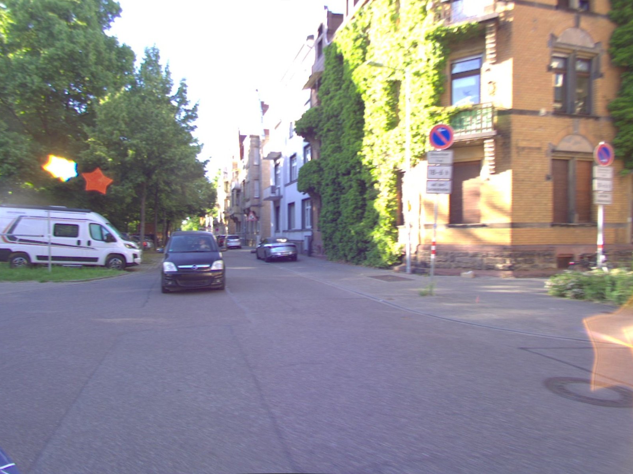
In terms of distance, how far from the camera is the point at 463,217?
13.5m

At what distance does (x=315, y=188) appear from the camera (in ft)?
80.1

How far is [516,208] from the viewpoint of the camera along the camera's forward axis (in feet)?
42.3

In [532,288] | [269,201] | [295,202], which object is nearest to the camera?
[532,288]

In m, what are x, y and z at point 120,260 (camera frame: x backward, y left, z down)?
(-15.90, 8.15, 0.95)

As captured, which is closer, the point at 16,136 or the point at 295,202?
the point at 16,136

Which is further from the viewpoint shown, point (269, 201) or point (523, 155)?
point (269, 201)

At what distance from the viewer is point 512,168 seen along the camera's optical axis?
42.1ft

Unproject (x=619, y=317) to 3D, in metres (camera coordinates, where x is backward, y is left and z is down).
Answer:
(-7.18, -5.17, 1.34)

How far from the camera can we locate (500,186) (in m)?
12.9

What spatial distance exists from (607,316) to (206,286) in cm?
838

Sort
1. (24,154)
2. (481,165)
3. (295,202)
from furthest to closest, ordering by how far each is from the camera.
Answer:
(295,202) > (24,154) > (481,165)

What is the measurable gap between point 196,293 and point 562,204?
12062mm

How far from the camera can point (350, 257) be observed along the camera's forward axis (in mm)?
19071

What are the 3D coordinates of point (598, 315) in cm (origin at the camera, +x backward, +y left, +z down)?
(-739, -498, 134)

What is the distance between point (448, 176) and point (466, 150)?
4.20 metres

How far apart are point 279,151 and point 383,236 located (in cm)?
1956

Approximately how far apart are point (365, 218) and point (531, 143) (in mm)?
6622

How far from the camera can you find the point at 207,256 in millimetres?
9735

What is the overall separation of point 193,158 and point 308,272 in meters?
11.1

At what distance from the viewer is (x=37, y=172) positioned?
63.9ft

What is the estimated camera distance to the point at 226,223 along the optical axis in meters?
72.9
